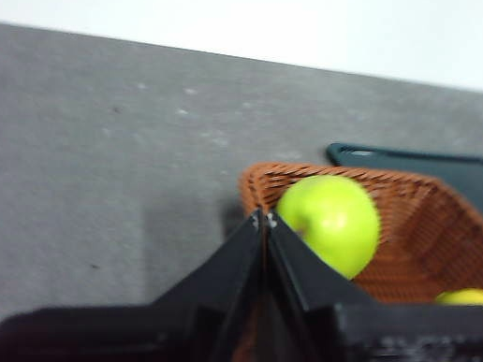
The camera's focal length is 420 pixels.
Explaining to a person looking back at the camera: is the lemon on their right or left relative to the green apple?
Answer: left
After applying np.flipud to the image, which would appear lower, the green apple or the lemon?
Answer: the green apple
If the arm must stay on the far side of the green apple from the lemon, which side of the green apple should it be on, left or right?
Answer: left
